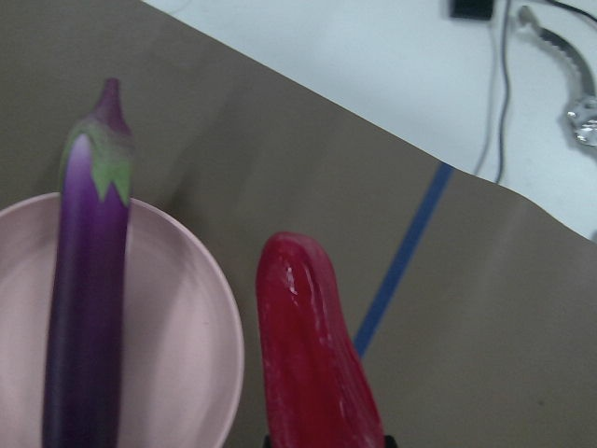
> Need depth of the spot at <584, 358> from the camera. Use centimetres.
The spot at <584, 358> sits 28.5 centimetres from the camera.
> In the actual world, the pale pink plate at <187, 309> is how far from the purple eggplant at <84, 280> (centimetres)?
As the crow flies, the pale pink plate at <187, 309> to the purple eggplant at <84, 280> is 6.7 centimetres.
> At what distance from the camera does the pale pink plate at <187, 309> appear (centimetres)?
The distance from the camera to the pale pink plate at <187, 309> is 28.0 centimetres.
> What depth would a depth sensor at the camera report for the purple eggplant at <84, 280> (centimetres)?
Judging by eye, the purple eggplant at <84, 280> is 23.7 centimetres from the camera.
> How far into the scene is the spot at <519, 54>, counting from the camera (centimetres)?
Seen from the camera, the spot at <519, 54> lies at a depth of 41.8 centimetres.
> I want to know how far the spot at <6, 248> is from the camera. Use centimetres.
The camera sees the spot at <6, 248> at a depth of 27.8 centimetres.
> Depth reading at the spot at <159, 47> (centimetres)?
The spot at <159, 47> is at a depth of 31.9 centimetres.
